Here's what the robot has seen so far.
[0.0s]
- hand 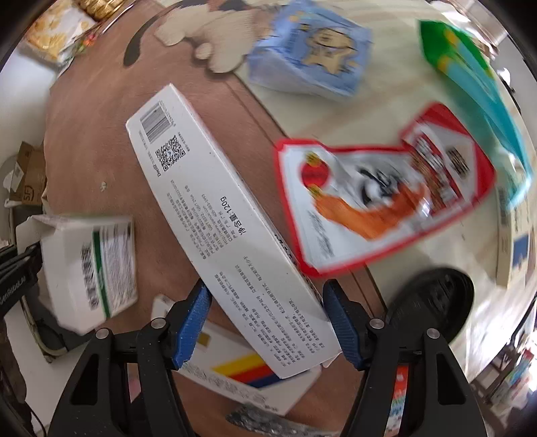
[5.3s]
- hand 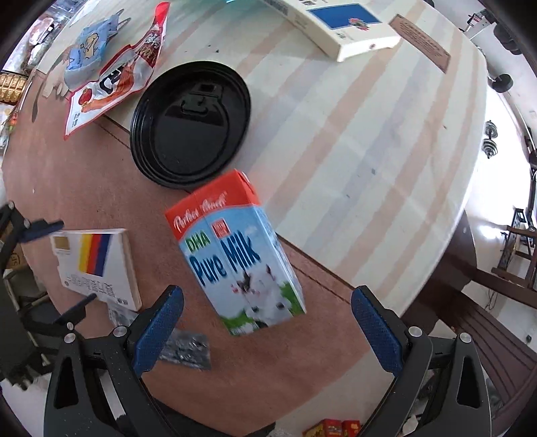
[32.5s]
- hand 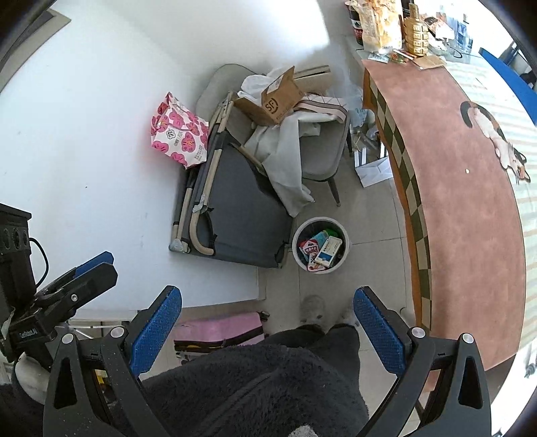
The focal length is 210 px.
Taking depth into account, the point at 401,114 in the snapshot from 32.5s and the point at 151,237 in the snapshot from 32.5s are 783 mm apart.
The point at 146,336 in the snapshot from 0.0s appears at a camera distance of 63 mm.
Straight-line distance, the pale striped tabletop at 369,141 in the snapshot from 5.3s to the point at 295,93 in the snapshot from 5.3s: 60 mm.
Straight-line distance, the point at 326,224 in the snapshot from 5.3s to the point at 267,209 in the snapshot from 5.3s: 39 mm.
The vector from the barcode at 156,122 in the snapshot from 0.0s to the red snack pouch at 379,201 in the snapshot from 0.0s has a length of 146 mm.
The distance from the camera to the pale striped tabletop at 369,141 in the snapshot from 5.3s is 120 mm.
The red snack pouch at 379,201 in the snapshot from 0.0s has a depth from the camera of 117 mm.
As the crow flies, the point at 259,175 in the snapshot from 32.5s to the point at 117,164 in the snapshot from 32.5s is 561 mm.
